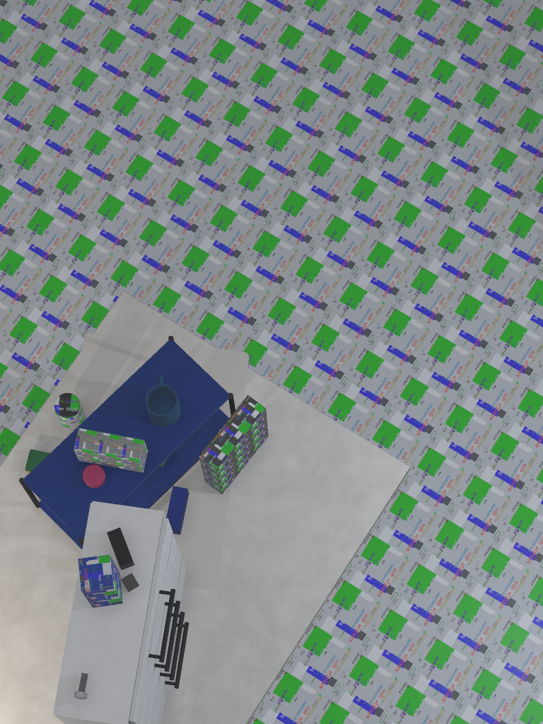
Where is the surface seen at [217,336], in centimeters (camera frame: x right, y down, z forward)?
(-16.7, -7.9, 578.0)

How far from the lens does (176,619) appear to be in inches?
170.24

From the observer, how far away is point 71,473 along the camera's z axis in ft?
14.938

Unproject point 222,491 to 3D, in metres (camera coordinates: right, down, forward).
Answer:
(-0.126, 0.331, 4.796)

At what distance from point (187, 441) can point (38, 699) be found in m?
0.752

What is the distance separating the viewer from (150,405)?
4.584m

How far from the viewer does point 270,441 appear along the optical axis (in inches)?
191.27

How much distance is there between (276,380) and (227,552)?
3.469 feet

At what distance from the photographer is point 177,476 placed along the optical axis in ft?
15.813

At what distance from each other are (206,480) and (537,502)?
4.140 feet

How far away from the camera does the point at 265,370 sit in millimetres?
5745

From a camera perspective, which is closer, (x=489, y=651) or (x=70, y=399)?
(x=70, y=399)

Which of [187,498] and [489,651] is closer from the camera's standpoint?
[187,498]

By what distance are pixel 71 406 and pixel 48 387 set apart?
1001 millimetres

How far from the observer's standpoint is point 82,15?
610.6cm

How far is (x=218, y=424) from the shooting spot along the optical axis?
485.8cm

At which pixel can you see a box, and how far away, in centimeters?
[100, 581], 389.6 centimeters

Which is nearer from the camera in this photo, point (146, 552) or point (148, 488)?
point (146, 552)
